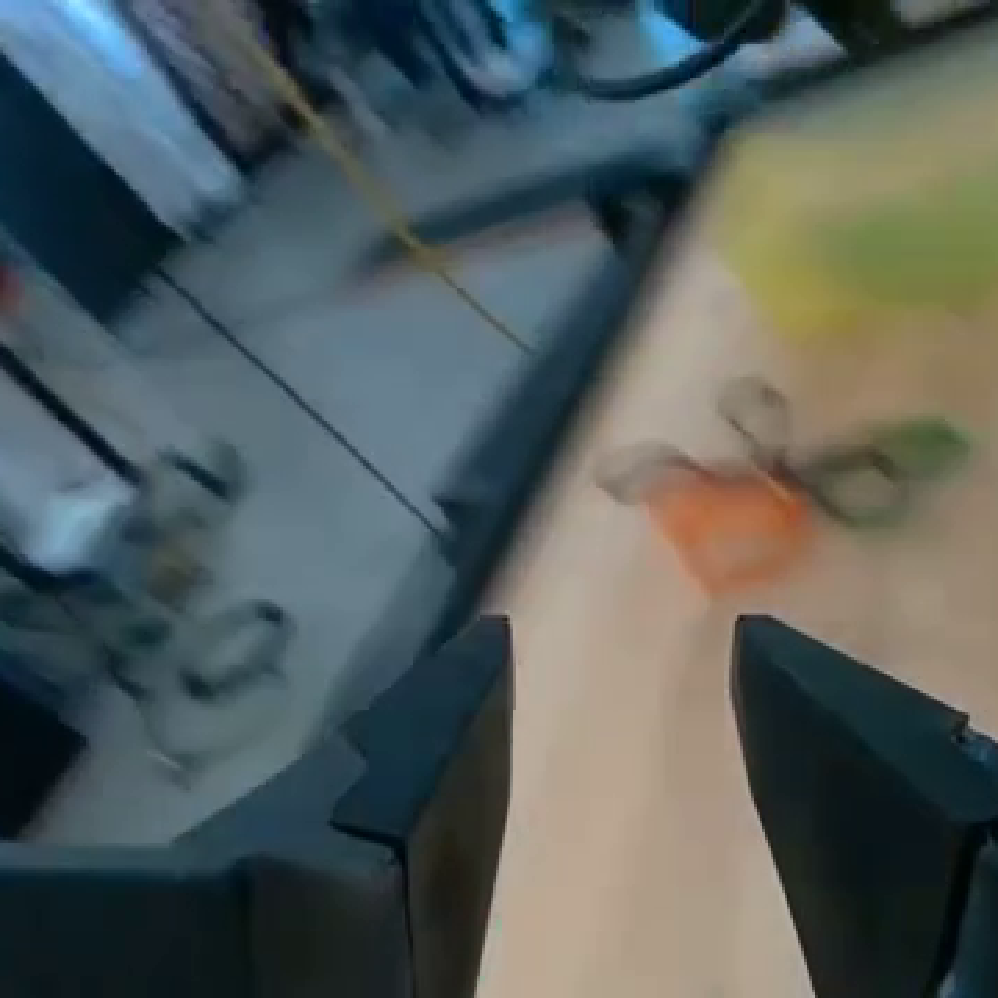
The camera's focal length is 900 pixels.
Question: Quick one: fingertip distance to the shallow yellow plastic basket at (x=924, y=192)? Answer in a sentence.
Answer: Measured from the fingertips, the shallow yellow plastic basket is 364 millimetres away.

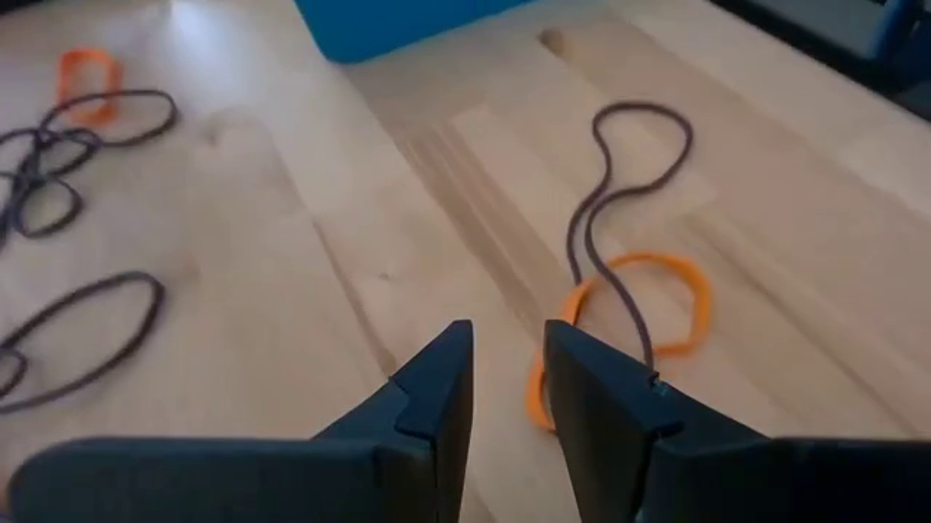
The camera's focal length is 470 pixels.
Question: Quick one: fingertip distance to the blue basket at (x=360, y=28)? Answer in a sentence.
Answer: Measured from the fingertips, the blue basket is 195 millimetres away.

